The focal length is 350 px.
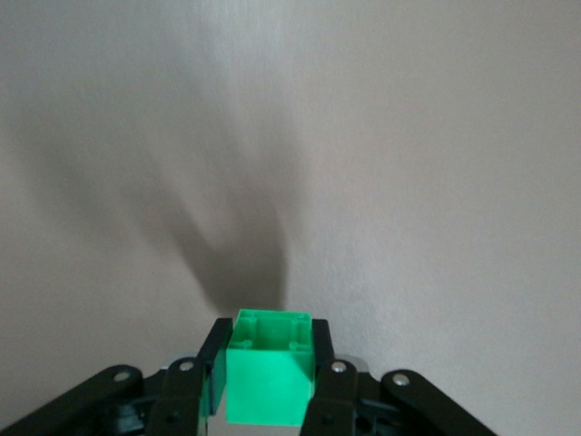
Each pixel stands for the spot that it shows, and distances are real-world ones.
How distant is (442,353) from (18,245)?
23.3 centimetres

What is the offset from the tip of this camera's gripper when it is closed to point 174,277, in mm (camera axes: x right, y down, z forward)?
(-49, -34, 13)

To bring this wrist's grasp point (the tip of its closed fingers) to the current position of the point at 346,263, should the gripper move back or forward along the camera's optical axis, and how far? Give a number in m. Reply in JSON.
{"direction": "forward", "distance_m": 0.021}

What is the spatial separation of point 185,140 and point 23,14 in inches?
3.20

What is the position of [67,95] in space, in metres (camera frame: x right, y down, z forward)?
(-0.099, -0.055, 0.153)

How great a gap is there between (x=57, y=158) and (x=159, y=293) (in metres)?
0.079

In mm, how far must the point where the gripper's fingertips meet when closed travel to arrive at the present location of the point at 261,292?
33

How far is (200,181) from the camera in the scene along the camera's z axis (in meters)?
0.167

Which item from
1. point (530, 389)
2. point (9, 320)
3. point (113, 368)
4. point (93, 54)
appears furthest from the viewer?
point (530, 389)

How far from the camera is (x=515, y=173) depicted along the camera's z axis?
184 mm

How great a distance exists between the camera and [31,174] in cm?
15.9

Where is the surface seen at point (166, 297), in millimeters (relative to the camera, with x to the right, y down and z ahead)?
(-65, 39, 179)

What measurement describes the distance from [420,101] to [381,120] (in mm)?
21

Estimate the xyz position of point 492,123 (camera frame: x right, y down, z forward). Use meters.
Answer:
(0.100, -0.050, 0.176)

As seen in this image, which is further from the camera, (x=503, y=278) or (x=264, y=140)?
(x=503, y=278)

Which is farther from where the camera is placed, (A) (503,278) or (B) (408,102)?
(A) (503,278)

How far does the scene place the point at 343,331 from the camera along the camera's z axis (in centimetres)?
19.5

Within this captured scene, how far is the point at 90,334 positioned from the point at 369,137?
174mm

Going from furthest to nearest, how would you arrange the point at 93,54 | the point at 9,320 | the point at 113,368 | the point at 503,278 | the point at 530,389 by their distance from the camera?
the point at 530,389 → the point at 503,278 → the point at 9,320 → the point at 93,54 → the point at 113,368

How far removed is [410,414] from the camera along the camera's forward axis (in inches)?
3.82

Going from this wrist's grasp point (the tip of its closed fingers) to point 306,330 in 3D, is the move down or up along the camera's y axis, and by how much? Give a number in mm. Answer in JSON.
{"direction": "up", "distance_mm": 19}

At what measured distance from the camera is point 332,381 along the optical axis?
0.358ft

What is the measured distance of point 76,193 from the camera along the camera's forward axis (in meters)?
0.163

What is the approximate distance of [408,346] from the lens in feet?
0.664

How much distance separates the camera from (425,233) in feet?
0.611

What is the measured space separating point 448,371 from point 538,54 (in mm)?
178
